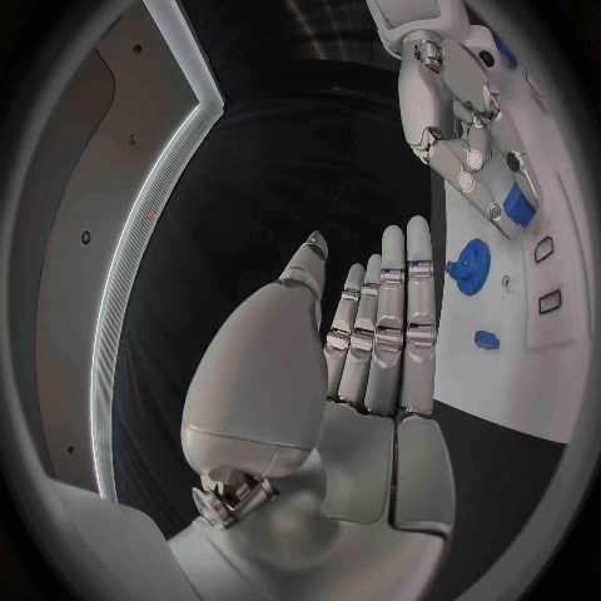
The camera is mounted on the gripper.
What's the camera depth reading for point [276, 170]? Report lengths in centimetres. 70.5 cm
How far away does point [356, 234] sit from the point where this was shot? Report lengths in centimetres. 58.7 cm
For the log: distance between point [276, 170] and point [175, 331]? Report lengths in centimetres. 75.4 cm
